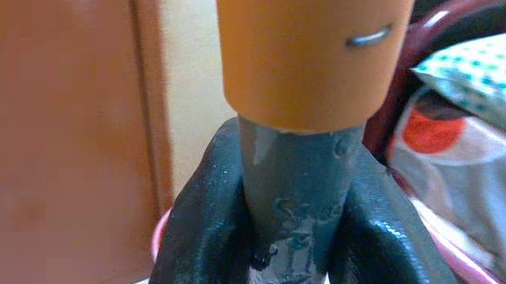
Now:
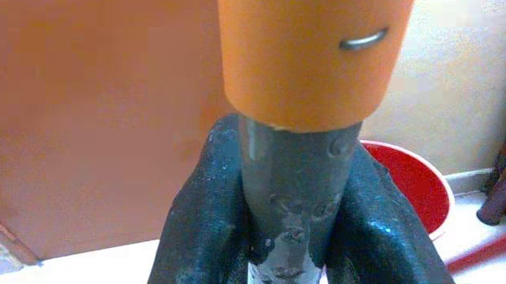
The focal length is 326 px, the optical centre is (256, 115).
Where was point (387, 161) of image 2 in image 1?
hidden
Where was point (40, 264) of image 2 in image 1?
out of view
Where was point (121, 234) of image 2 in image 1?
out of view
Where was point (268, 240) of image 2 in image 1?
on the gripper
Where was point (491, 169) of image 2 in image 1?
hidden
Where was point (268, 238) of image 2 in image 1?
on the gripper
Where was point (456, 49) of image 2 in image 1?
hidden
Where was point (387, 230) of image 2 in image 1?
on the gripper
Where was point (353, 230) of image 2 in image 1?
on the gripper
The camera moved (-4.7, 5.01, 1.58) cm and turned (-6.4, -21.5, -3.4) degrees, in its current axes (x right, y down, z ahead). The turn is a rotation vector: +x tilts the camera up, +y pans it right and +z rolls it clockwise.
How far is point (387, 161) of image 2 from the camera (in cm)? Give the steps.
In image 1: hidden, so can't triangulate
Estimated depth ≈ 77.2 cm
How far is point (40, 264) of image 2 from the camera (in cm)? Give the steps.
In image 1: out of view, so can't triangulate
Estimated depth ≈ 86.9 cm
